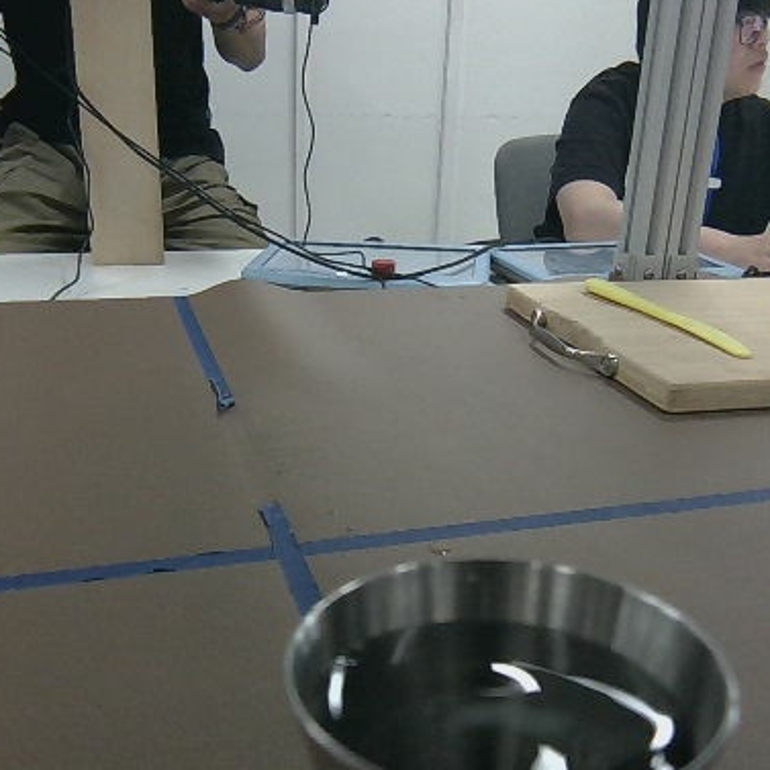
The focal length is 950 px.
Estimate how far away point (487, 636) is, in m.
0.226
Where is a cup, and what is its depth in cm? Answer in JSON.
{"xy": [513, 724], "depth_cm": 21.4}
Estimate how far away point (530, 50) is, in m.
2.664
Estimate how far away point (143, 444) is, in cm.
45.5
